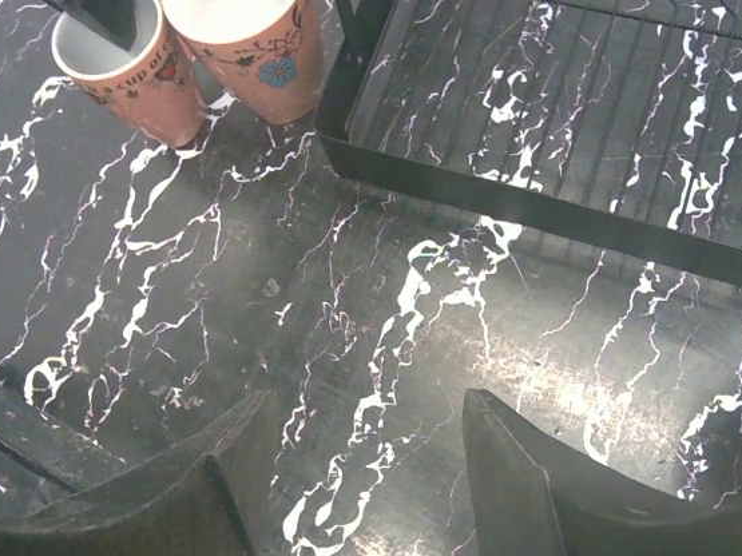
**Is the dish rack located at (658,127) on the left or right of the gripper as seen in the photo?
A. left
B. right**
B

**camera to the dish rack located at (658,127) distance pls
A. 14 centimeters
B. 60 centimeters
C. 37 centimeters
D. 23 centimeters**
C

